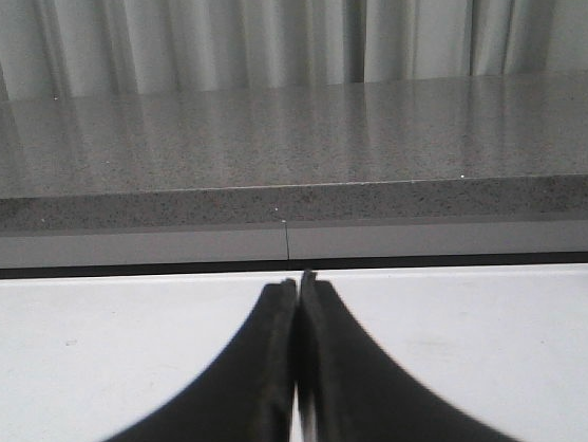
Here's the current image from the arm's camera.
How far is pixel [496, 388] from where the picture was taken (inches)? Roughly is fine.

15

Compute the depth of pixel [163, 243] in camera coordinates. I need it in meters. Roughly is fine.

0.56

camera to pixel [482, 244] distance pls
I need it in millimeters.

534

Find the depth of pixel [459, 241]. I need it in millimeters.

535

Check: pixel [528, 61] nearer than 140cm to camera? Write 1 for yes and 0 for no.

1

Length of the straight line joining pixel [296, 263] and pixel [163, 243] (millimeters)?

144

